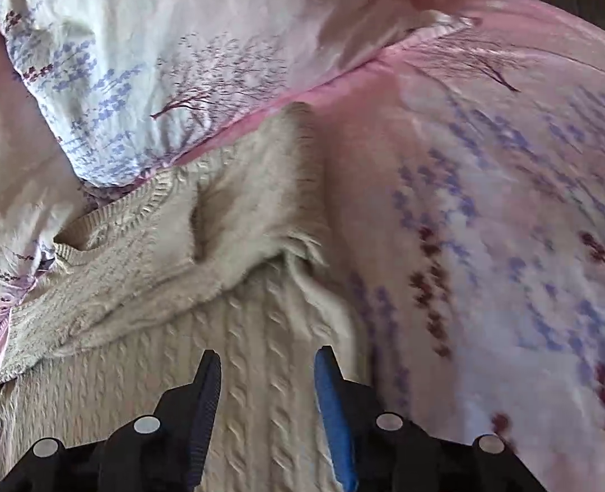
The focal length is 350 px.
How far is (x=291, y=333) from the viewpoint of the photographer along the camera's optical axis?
6.48 inches

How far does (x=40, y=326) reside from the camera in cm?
29.6

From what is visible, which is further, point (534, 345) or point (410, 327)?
point (410, 327)

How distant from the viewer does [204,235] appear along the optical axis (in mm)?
238

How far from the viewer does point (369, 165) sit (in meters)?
0.22

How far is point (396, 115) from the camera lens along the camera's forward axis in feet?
0.77

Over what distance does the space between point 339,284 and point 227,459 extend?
3.98 inches

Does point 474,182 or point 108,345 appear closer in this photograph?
point 474,182

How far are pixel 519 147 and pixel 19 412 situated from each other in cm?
50.3

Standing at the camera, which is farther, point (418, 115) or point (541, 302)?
point (418, 115)

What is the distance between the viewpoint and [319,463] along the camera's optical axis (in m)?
0.12

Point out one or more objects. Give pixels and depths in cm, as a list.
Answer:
- folded sleeve [135, 289]: 24.0 cm

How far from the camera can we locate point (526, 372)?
110 mm

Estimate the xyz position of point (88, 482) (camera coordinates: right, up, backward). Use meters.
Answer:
(-0.049, -0.055, -0.055)

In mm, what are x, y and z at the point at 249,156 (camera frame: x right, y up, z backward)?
(-41, 72, -268)

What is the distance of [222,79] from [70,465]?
0.983ft

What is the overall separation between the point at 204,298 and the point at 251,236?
48 mm

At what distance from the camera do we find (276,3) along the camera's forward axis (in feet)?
0.76
